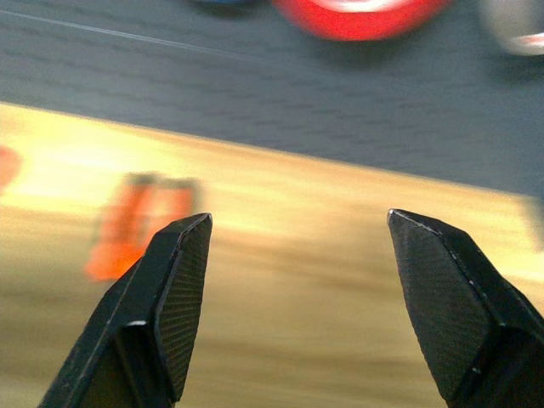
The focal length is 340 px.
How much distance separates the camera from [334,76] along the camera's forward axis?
298 millimetres

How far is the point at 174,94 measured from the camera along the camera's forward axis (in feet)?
1.07

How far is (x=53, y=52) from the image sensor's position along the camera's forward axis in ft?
0.99

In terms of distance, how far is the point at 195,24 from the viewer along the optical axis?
0.27 metres

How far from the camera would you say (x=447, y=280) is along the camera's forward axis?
7.1 cm

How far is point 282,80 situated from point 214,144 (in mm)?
104

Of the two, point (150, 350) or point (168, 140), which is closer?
point (150, 350)

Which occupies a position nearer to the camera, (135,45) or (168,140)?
(135,45)

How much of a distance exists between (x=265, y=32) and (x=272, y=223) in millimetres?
162

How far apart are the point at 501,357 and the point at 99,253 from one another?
0.27 meters

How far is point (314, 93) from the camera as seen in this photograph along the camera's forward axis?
31.4cm

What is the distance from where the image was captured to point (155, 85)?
32.0 cm

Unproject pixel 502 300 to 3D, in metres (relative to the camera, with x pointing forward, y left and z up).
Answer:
(0.062, -0.044, -0.018)

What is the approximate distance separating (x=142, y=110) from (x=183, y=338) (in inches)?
12.51

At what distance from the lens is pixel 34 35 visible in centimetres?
29.0

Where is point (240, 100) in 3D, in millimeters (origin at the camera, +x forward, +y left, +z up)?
(326, 25, 99)

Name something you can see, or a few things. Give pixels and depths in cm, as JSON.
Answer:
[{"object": "pliers", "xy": [135, 224], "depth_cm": 28.6}]

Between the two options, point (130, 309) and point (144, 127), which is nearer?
point (130, 309)
